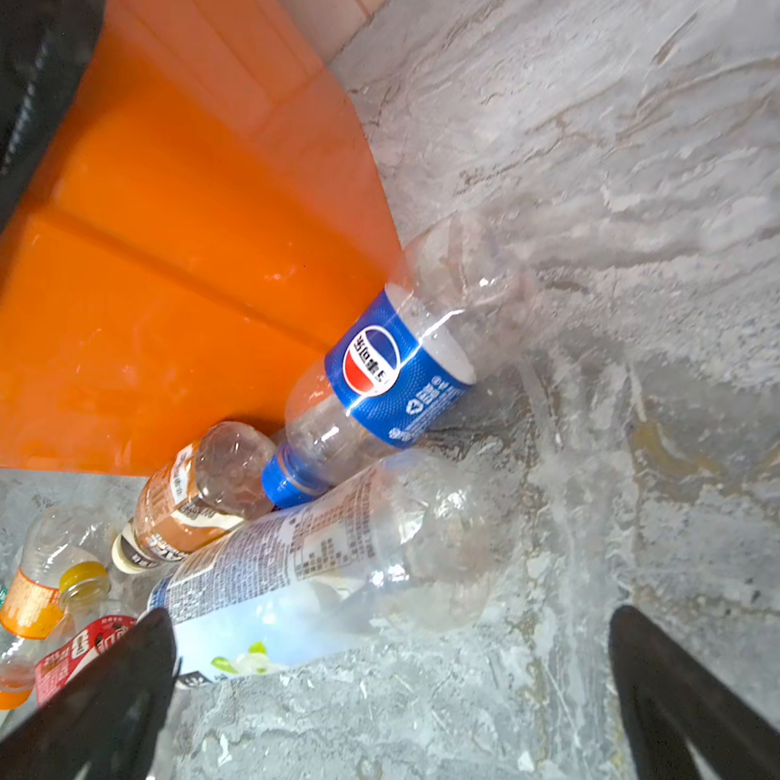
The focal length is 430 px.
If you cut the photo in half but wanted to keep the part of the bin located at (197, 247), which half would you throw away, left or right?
right
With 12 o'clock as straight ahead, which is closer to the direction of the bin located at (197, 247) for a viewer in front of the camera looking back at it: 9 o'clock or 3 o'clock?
3 o'clock
